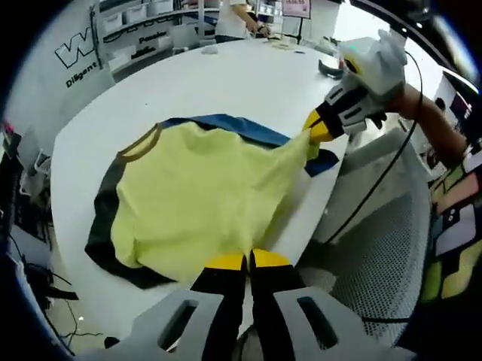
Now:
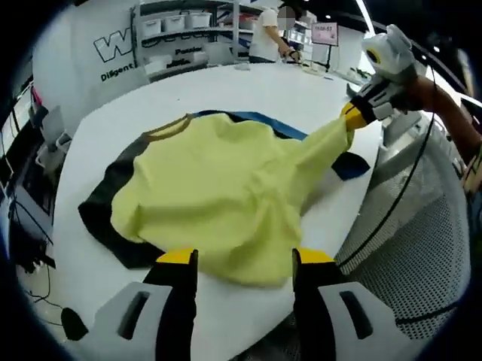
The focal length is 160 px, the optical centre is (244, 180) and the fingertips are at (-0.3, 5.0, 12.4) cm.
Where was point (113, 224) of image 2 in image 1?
[118, 258]
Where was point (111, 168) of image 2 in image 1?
[99, 201]
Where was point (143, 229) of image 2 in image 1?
[141, 257]
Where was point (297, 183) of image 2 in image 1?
[266, 200]
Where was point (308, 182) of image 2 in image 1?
[276, 197]
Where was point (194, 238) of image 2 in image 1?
[186, 261]
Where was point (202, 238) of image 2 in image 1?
[192, 261]
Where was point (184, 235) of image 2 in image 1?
[177, 259]
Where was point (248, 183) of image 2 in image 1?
[224, 203]
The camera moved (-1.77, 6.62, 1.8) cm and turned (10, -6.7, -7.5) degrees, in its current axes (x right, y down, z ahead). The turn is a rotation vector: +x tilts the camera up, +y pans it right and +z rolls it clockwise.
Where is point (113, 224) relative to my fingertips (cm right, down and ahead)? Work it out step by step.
Match in image 1: (118, 258)
Lens distortion: too large to triangulate
Depth ≈ 13.8 cm
Right of the camera ≈ -15.7 cm
Down from the camera ≈ 5.3 cm
Offset = (right, down, depth) - fingertips = (-15.7, 5.3, 13.8) - (-0.3, 5.0, 12.4) = (-15.4, 0.3, 1.4) cm
Between the fingers? no
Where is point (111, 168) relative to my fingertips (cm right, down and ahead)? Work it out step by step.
Match in image 1: (99, 201)
Lens distortion: too large to triangulate
Depth ≈ 21.6 cm
Right of the camera ≈ -24.3 cm
Down from the camera ≈ -2.2 cm
Offset = (right, down, depth) - fingertips = (-24.3, -2.2, 21.6) - (-0.3, 5.0, 12.4) = (-24.0, -7.2, 9.2) cm
Between the fingers? no
